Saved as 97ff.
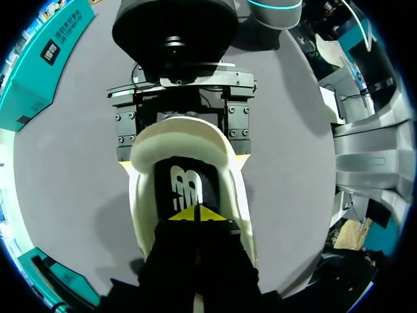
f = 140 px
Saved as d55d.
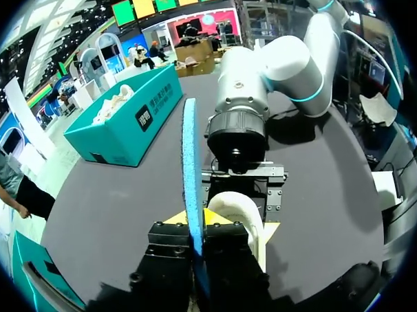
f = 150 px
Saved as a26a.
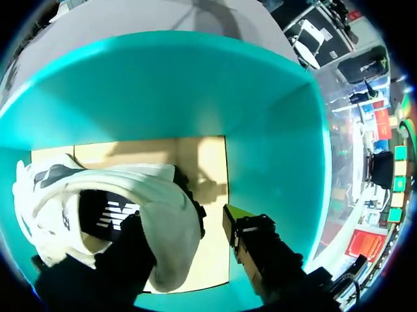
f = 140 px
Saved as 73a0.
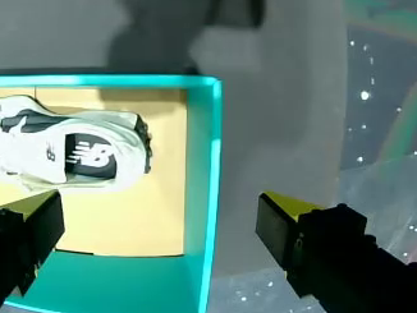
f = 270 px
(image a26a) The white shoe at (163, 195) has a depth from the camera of 3 inches.
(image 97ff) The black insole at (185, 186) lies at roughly 5 inches from the camera.
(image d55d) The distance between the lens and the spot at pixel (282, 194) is 9 inches.
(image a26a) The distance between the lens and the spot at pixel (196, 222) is 3 inches.
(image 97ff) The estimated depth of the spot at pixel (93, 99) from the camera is 6 inches.
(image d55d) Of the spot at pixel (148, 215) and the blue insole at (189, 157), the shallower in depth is the blue insole at (189, 157).
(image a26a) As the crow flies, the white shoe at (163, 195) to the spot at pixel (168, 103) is 2 inches.
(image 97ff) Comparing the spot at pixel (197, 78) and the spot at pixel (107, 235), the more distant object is the spot at pixel (107, 235).
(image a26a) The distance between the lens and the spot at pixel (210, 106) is 3 inches.
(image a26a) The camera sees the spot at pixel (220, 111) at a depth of 4 inches.
